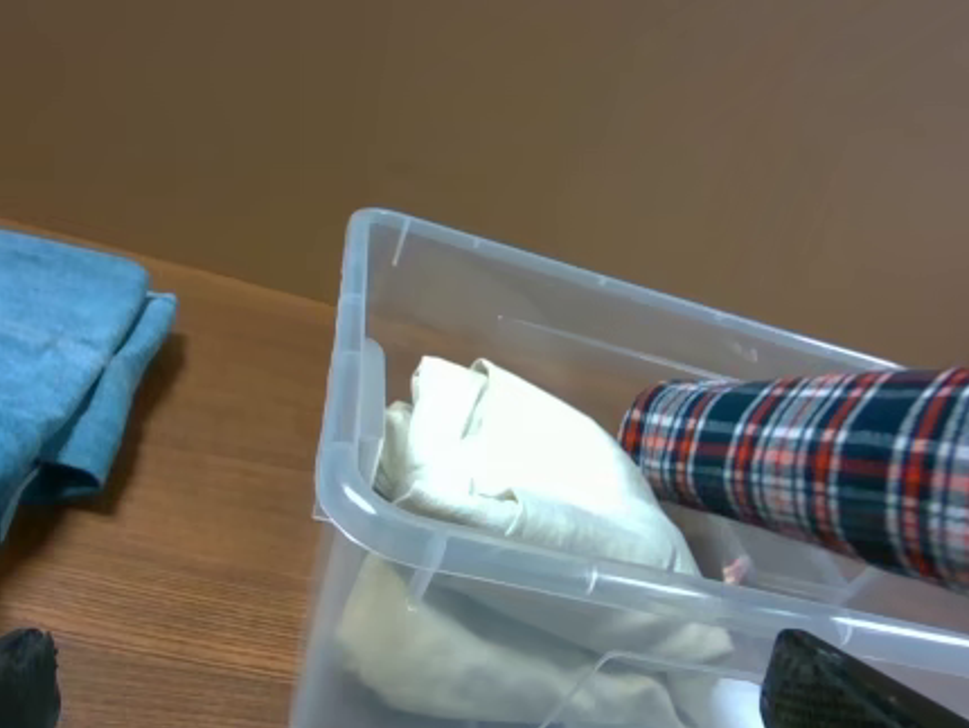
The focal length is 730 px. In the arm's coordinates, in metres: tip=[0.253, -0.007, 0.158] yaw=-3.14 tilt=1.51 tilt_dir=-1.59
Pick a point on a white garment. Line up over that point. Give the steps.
White garment: at (501, 463)
Spot straight below the gripper: below the picture
Error right in the picture ≈ 0.068 m
Error up in the picture ≈ 0.205 m
Picture right, in the arm's axes = (cos(yaw), sin(yaw)) = (cos(-3.14), sin(-3.14)) = (-1.000, -0.002)
Picture up, in the arm's axes = (-sin(yaw), cos(yaw)) = (0.002, -1.000)
Move = error right · picture right + error up · picture up = 0.068 · (-1.000, -0.002) + 0.205 · (0.002, -1.000) = (-0.068, -0.205) m
Goal = tip + move = (0.253, -0.007) + (-0.068, -0.205) = (0.185, -0.212) m
Distance to move = √((-0.068)² + (-0.205)²) = 0.216 m
Lined up to begin with (within 0.02 m)? 0.216 ≥ 0.02, so no
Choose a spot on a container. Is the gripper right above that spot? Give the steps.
Container: at (451, 296)
Spot straight below the gripper: below the picture
Error right in the picture ≈ 0.042 m
Error up in the picture ≈ 0.329 m
Picture right, in the arm's axes = (cos(yaw), sin(yaw)) = (cos(-3.14), sin(-3.14)) = (-1.000, -0.002)
Picture up, in the arm's axes = (-sin(yaw), cos(yaw)) = (0.002, -1.000)
Move = error right · picture right + error up · picture up = 0.042 · (-1.000, -0.002) + 0.329 · (0.002, -1.000) = (-0.041, -0.329) m
Goal = tip + move = (0.253, -0.007) + (-0.041, -0.329) = (0.212, -0.336) m
Distance to move = √((-0.041)² + (-0.329)²) = 0.332 m
Lined up (within 0.02 m)? 0.332 ≥ 0.02, so no
